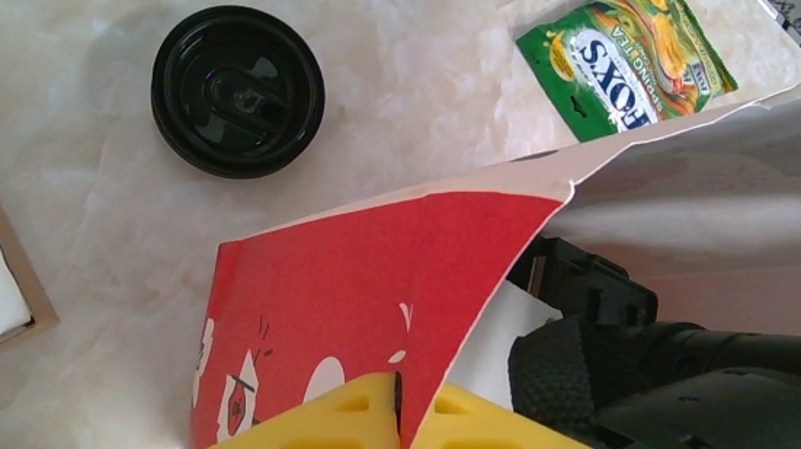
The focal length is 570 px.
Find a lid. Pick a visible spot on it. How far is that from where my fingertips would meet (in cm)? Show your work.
Where the fingertips would meet: at (403, 406), depth: about 9.4 cm
Lid: at (239, 87), depth: about 31.6 cm
Forward = object depth - fingertip depth = 31.6 - 9.4 = 22.2 cm
Right of the fingertips: about -8.9 cm
Down from the fingertips: about -9.5 cm
Straight-line distance = sqrt(forward^2 + right^2 + down^2) = sqrt(22.2^2 + (-8.9)^2 + (-9.5)^2) = 25.7 cm
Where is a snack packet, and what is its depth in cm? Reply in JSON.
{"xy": [630, 61], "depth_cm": 41.9}
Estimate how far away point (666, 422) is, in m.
0.089
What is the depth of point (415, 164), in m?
0.374
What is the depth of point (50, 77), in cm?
30.2
